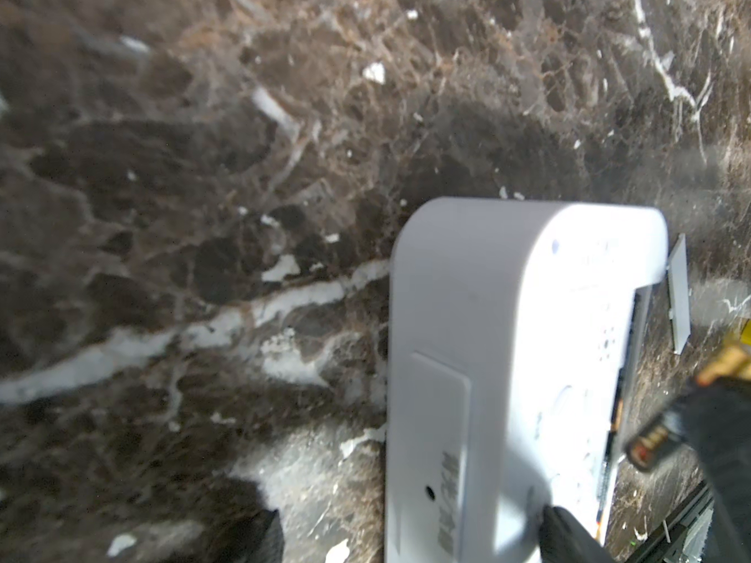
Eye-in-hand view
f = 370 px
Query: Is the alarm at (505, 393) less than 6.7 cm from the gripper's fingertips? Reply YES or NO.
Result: YES
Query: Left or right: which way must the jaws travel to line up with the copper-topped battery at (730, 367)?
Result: Going by the photo, right.
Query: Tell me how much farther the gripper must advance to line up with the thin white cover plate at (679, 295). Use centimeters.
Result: 18.4 cm from the fingertips.
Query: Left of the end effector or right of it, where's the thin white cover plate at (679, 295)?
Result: Confirmed: right.
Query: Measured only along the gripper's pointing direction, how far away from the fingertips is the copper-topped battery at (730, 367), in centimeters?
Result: 1.7 cm along the approach axis.
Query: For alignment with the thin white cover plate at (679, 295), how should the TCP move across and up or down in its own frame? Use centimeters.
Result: Go 19.9 cm to the right and 2.3 cm down.
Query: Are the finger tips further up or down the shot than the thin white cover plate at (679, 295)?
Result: The finger tips are further down in the shot.
